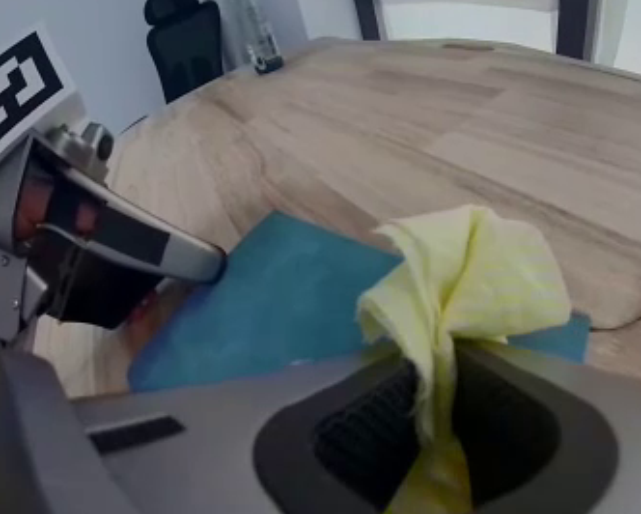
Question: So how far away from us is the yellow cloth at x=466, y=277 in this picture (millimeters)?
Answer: 99 mm

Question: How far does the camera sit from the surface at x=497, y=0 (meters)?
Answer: 0.52 m

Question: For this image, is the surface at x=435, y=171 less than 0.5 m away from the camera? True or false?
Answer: true

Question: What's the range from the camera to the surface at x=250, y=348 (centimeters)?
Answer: 16 cm

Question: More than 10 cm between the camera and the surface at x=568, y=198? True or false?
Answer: true

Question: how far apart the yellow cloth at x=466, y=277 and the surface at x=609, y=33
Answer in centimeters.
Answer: 84 cm

